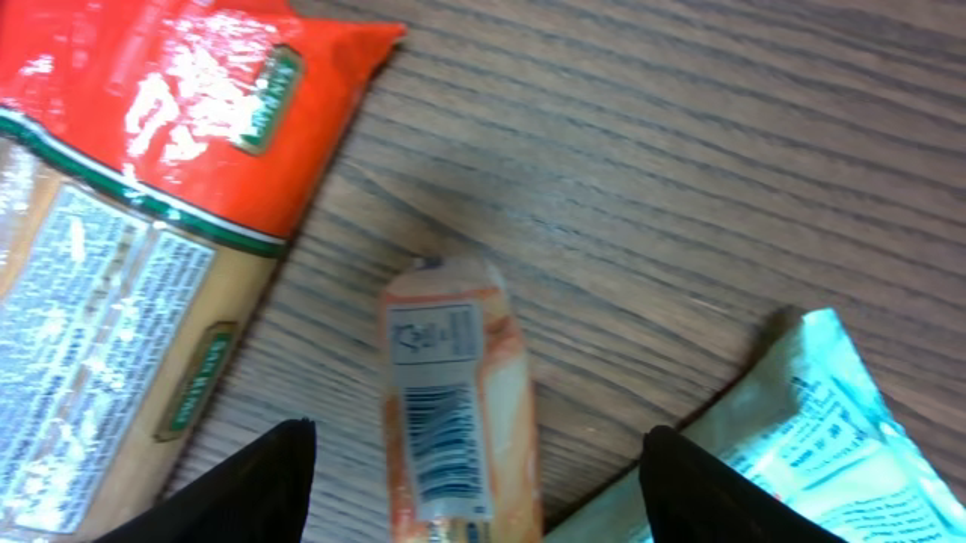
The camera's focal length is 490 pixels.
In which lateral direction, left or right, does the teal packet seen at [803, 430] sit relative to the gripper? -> Right.
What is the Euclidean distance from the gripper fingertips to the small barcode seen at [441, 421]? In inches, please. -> About 0.4 inches.
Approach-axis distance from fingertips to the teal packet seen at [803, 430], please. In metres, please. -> About 0.022 metres.
